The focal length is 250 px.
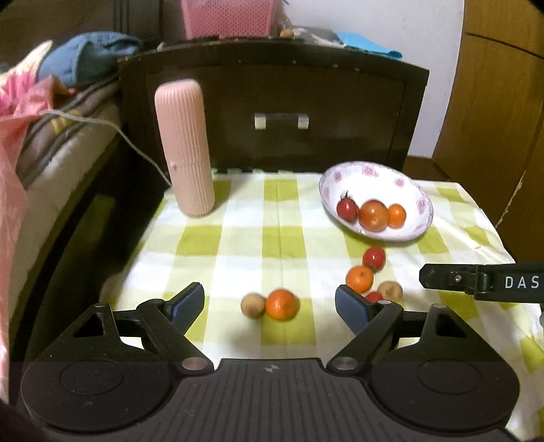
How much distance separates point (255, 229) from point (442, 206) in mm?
335

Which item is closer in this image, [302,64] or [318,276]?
[318,276]

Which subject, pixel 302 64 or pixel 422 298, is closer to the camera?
pixel 422 298

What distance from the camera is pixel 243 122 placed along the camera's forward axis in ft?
1.35

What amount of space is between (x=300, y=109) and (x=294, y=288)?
0.30 m

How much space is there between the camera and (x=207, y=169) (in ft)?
1.09

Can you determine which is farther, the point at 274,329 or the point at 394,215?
the point at 394,215

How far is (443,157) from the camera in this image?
853 mm

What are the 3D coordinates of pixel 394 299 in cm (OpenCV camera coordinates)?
(13.7, 7.7, 25.3)

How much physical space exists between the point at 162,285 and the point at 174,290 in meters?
0.02

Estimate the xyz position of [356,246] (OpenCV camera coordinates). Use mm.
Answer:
(115, 21, 333)

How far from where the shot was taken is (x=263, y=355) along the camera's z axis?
0.742 feet

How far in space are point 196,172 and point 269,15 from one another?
1.527 feet

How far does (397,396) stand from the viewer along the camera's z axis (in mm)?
45

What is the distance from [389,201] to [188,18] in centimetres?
60.5

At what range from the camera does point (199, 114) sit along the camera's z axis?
0.901ft

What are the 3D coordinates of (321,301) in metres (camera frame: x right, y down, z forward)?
(0.056, 0.080, 0.273)

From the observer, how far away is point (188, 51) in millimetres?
308

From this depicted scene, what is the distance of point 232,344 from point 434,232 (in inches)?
13.38

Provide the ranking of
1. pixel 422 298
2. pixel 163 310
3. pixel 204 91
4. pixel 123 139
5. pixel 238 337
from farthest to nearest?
pixel 123 139 → pixel 204 91 → pixel 422 298 → pixel 238 337 → pixel 163 310

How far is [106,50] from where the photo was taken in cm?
29.3

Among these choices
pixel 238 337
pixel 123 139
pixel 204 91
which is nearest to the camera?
pixel 238 337

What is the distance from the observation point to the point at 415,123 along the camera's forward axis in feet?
1.38
